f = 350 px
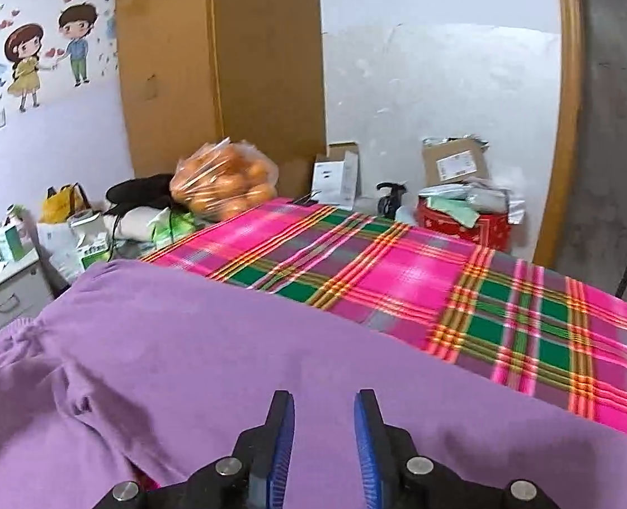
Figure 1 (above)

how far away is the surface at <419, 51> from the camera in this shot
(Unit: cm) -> The distance between the camera and the surface at <419, 51> comes out to 106.6 centimeters.
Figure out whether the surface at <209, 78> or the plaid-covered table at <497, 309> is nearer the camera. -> Checking the plaid-covered table at <497, 309> against the surface at <209, 78>, the one with less depth is the plaid-covered table at <497, 309>.
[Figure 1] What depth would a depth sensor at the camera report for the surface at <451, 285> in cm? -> Seen from the camera, the surface at <451, 285> lies at a depth of 36.8 centimeters.
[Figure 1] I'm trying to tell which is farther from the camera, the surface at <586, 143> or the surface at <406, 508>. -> From the camera's viewpoint, the farther of the surface at <586, 143> and the surface at <406, 508> is the surface at <586, 143>.
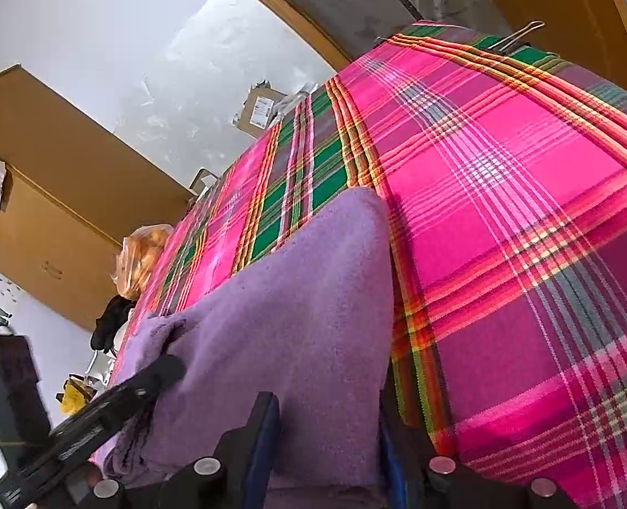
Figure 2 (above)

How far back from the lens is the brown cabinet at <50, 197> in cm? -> The brown cabinet at <50, 197> appears at a camera distance of 105.9 centimeters.
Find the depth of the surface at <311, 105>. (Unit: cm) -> Along the camera's viewing axis, the surface at <311, 105> is 55.9 centimeters out.
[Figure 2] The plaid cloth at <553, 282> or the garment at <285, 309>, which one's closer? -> Between the garment at <285, 309> and the plaid cloth at <553, 282>, the one closer to the camera is the plaid cloth.
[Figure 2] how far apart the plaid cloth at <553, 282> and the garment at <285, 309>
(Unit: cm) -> In the real scene, the plaid cloth at <553, 282> and the garment at <285, 309> are separated by 12.8 centimeters, point to point.
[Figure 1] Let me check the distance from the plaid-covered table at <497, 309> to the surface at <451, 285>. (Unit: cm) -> A string stretched from the plaid-covered table at <497, 309> to the surface at <451, 285> would measure 6.2 centimeters.
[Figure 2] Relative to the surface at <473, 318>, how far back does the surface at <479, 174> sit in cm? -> Compared with the surface at <473, 318>, the surface at <479, 174> is farther from the lens by 4.6 centimeters.
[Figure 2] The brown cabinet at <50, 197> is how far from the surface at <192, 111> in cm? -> distance from the surface at <192, 111> to the brown cabinet at <50, 197> is roughly 73.2 centimeters
